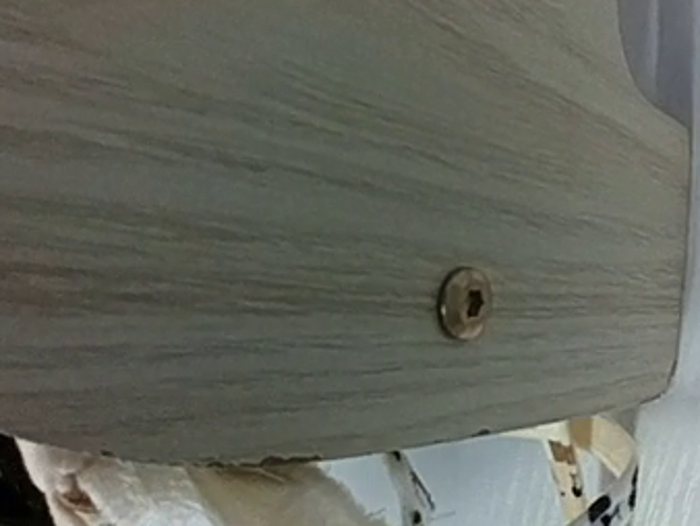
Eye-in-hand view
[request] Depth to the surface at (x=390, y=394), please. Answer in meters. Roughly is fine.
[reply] It's roughly 0.11 meters from the lens.
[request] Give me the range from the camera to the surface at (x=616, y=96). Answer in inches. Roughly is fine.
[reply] Looks like 6 inches.
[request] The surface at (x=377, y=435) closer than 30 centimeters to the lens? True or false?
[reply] True.
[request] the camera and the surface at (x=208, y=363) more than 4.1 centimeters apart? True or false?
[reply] True.
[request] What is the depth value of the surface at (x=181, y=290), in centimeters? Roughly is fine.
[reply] Looks like 8 centimeters.
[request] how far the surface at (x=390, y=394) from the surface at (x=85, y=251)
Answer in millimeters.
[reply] Best guess: 52 millimeters.
